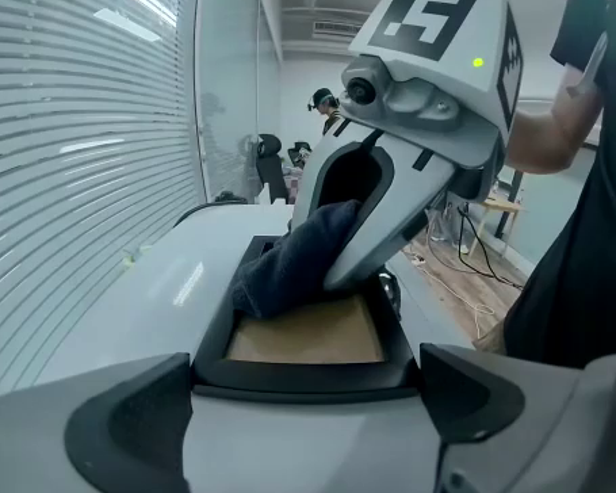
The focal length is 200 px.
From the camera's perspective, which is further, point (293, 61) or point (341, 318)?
point (293, 61)

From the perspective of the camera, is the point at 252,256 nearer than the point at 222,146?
Yes

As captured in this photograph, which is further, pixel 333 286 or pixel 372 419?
pixel 333 286

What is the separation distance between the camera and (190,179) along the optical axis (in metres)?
0.605

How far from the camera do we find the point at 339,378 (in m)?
0.083

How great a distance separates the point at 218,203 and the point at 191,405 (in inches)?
12.96

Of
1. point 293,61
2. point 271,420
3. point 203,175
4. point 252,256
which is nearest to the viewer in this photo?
point 271,420

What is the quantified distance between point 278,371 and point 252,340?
26 mm

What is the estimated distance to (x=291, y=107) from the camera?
2.551 meters

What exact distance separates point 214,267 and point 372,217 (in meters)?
0.147

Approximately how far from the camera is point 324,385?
0.263 ft

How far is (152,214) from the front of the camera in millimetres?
428

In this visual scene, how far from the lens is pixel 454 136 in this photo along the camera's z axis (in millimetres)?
100

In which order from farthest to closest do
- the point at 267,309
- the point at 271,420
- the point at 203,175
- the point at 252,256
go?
the point at 203,175, the point at 252,256, the point at 267,309, the point at 271,420

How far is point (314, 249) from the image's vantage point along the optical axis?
0.402 ft

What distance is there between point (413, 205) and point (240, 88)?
1.403 m

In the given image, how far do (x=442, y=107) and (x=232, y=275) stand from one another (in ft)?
0.657

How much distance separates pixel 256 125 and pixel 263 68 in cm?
64.6

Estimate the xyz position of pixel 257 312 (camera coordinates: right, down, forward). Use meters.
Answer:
(-0.029, 0.038, 0.112)

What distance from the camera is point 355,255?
122 millimetres

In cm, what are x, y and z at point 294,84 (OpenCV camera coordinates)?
(-18.5, -229.1, 244.0)

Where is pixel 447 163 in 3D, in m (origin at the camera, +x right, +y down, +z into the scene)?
(0.083, -0.049, 0.103)

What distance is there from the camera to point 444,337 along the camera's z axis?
0.388 feet
